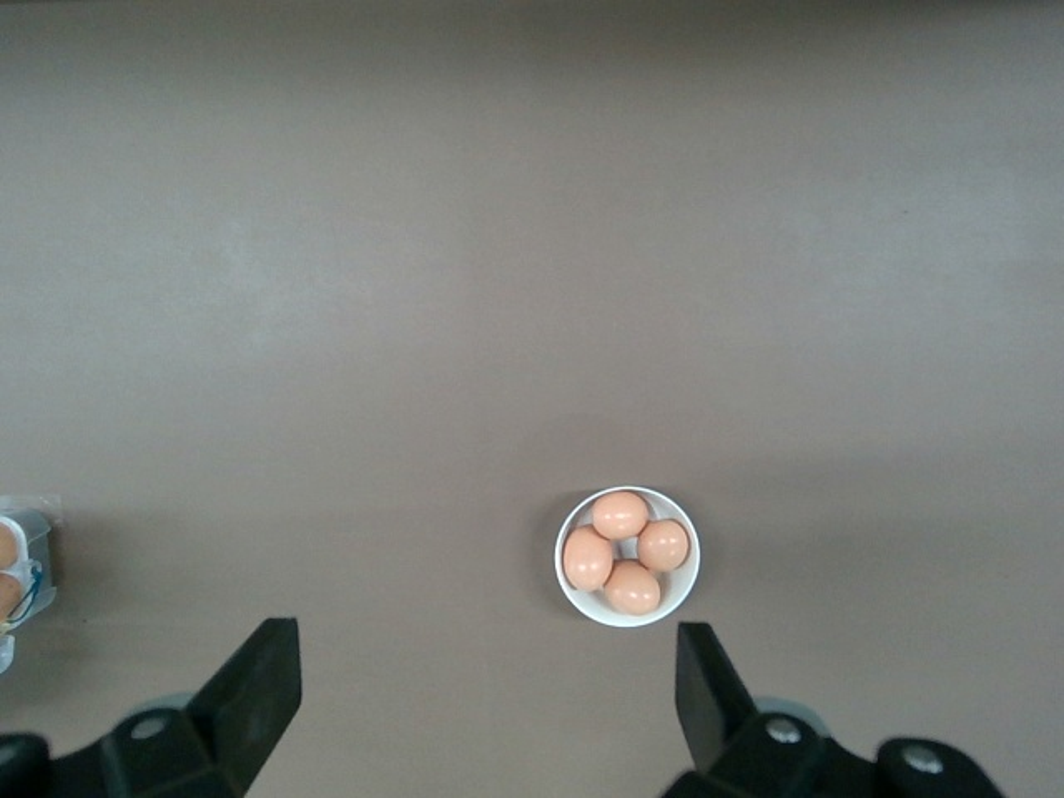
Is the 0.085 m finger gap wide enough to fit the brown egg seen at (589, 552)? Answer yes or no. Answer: Yes.
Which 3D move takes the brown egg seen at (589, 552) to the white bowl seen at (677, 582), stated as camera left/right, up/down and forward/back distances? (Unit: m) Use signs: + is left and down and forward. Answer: [-0.075, 0.029, 0.013]
